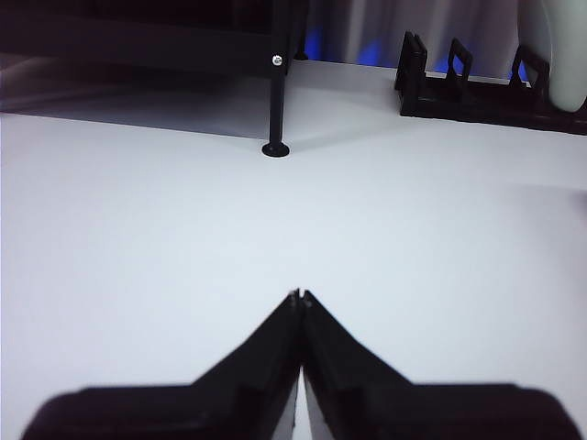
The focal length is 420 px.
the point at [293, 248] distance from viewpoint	31 cm
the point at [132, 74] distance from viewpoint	60 cm
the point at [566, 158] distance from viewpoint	47 cm
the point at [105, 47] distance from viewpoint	36 cm
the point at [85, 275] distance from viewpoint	27 cm
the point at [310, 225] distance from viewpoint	33 cm
